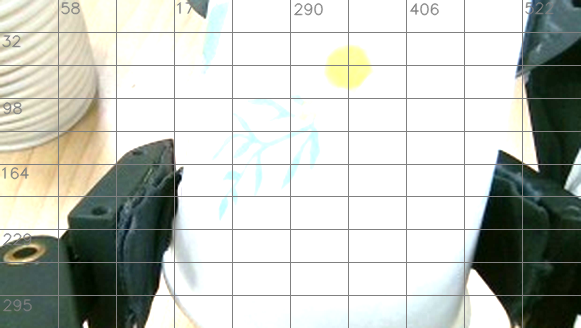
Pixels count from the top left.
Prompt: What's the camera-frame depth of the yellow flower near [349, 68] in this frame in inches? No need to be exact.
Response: 2 inches

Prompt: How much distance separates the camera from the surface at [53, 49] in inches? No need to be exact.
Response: 5 inches

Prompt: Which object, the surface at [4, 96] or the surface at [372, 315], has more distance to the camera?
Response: the surface at [4, 96]

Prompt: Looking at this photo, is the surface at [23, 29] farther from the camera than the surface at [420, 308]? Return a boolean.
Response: true

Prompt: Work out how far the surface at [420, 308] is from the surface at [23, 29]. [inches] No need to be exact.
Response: 5 inches

